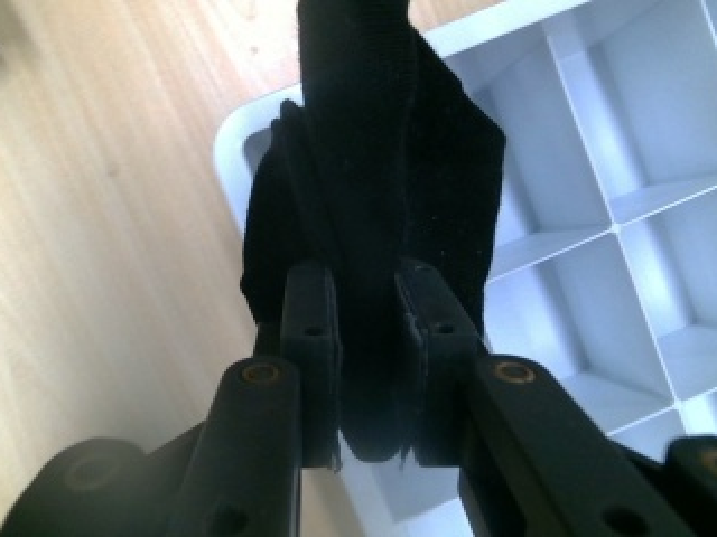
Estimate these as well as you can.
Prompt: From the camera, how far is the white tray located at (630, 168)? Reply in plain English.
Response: 24.5 cm or so.

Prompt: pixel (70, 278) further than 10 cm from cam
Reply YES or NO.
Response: YES.

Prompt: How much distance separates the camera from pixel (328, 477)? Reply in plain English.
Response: Approximately 23.7 cm.

